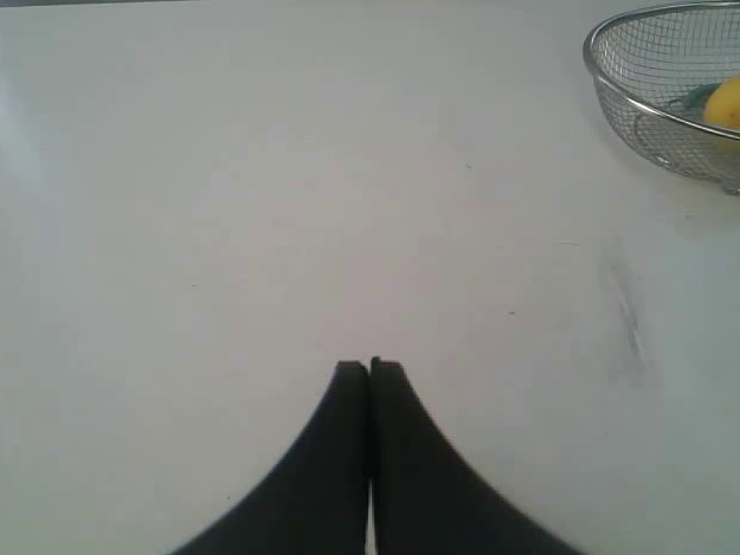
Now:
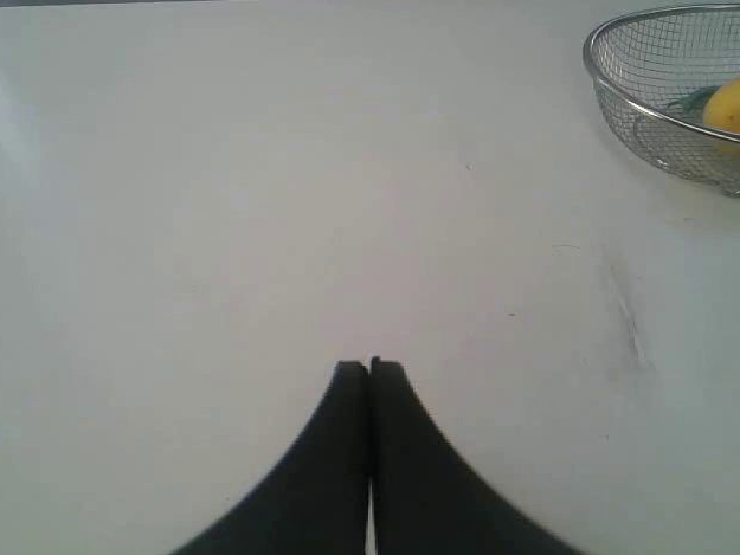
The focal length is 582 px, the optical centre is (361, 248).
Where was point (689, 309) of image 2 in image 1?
[690, 307]
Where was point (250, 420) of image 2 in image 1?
[249, 420]
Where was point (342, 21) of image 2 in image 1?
[342, 21]
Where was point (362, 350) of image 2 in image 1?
[363, 352]
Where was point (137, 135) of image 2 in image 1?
[137, 135]
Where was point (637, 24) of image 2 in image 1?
[638, 21]
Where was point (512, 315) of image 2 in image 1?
[512, 314]
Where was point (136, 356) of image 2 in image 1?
[136, 356]
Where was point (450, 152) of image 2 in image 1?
[450, 150]
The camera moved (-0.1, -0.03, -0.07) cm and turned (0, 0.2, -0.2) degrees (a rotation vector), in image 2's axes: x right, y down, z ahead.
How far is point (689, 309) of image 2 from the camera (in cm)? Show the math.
Same point in image 1: (690, 307)
Lens distortion: small
Without the rotation = (690, 307) rotated by (0, -0.2, 0.2) degrees = (687, 308)
Parallax in x = 687 − 689 = -2 px, too small to triangulate
Depth ≈ 31.0 cm
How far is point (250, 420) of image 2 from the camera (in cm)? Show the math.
Same point in image 1: (249, 420)
Lens distortion: small
Without the rotation = (249, 420) rotated by (0, -0.2, 0.2) degrees = (246, 420)
Parallax in x = 246 − 250 = -4 px, too small to triangulate
Depth ≈ 25.7 cm
